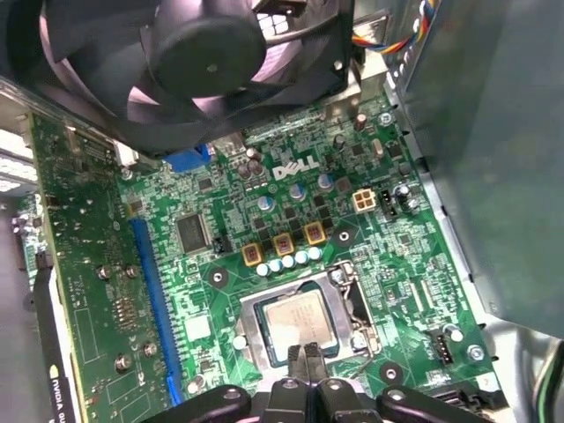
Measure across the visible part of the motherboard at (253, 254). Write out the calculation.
Actual size ~ 18.5 cm
Opposite edges: (57, 271), (443, 238)
Apparent size = sqrt((443 - 57)**2 + (271 - 238)**2) = 387 px
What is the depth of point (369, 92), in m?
0.194
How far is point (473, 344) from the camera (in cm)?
17.8
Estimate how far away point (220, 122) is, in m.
0.156
